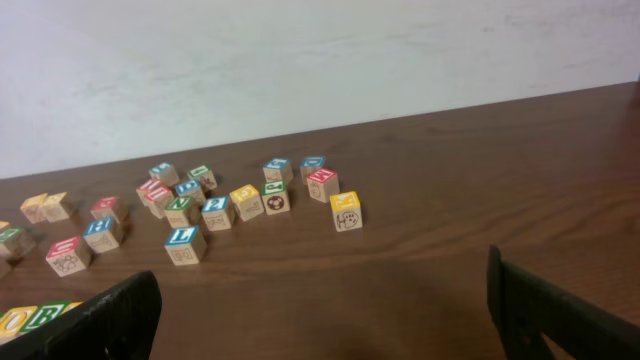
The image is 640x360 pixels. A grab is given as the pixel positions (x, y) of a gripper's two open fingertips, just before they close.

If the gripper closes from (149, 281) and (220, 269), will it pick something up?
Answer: No

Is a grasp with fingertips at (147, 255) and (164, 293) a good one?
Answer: No

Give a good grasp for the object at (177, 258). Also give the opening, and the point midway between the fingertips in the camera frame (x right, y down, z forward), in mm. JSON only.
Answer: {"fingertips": [[155, 261], [223, 245]], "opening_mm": 77, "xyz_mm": [-144, 85, 365]}

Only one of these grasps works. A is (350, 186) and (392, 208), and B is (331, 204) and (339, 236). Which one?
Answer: B

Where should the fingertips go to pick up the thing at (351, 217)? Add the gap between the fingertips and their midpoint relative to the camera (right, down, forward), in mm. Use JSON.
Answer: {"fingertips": [[324, 220], [369, 213]], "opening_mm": 52, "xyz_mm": [35, 44, 375]}

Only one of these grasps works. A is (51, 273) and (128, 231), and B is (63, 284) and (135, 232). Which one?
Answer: A

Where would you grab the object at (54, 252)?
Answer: [[53, 277], [125, 228]]

